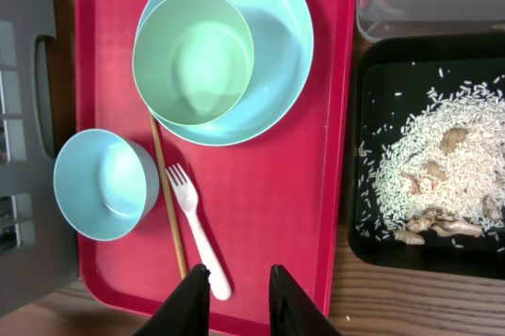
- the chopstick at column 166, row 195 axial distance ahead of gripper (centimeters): 22.6
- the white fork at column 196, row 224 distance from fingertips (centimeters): 24.4
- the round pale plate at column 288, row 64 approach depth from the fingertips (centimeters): 23.4
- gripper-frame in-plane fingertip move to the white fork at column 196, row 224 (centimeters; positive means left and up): [4.7, -12.4]
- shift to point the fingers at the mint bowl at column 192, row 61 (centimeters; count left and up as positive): [5.1, 4.1]
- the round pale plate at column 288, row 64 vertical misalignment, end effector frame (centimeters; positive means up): 4.0
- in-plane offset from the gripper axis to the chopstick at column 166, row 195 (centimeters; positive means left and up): [8.2, -10.0]
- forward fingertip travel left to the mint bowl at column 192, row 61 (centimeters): 26.5
